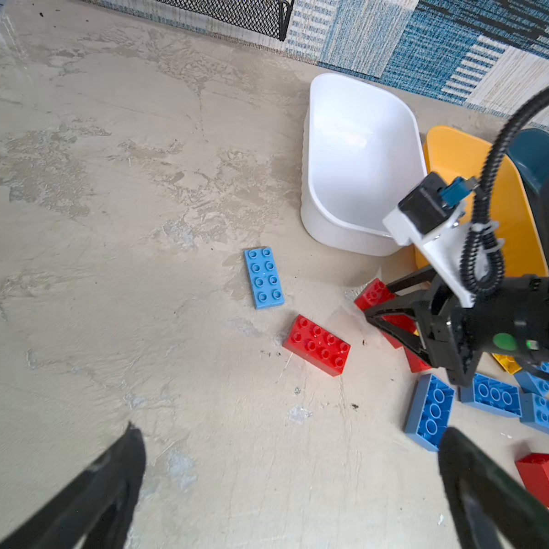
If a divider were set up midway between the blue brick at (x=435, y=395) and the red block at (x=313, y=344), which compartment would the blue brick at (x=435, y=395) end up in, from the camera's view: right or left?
right

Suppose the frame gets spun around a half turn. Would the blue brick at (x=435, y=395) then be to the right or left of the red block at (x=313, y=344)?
left

